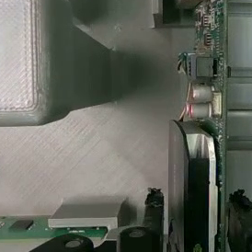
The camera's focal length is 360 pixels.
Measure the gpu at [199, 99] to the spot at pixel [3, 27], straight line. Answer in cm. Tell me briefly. Around 8.5 cm.
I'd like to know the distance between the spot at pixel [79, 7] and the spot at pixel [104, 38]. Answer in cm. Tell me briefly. Around 2.4 cm, point to point.
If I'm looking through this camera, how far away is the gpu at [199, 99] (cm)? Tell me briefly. About 13.7 cm from the camera.
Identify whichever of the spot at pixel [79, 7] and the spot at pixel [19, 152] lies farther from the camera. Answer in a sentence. The more distant is the spot at pixel [19, 152].
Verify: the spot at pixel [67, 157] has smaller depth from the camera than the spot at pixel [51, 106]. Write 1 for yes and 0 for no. 0
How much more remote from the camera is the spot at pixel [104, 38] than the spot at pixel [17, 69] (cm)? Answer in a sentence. Depth difference is 13.7 cm.
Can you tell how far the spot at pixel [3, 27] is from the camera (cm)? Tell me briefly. Close to 6.9 cm.
